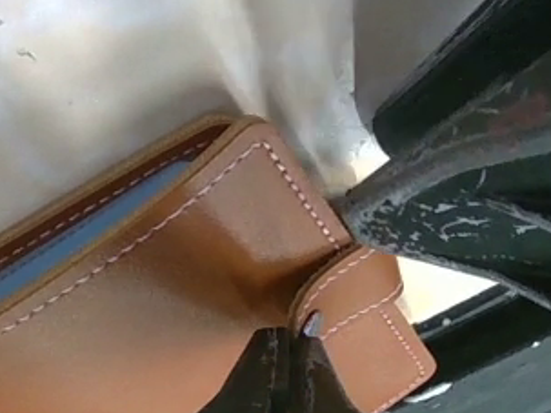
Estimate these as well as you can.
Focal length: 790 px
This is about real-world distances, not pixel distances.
The straight-line distance between the point at 404,62 and the point at 548,164 is 0.051m.
The segment joining the point at 62,42 and the point at 22,271 has a length of 0.040m.
As for the point at 30,117 and the point at 548,164, the farther away is the point at 30,117.
From the lens, the point at 62,42 is about 0.119m away.
The distance from the camera to the point at 404,62 is 0.145m.
In this image, the depth of the point at 364,82 is roughly 0.145m.
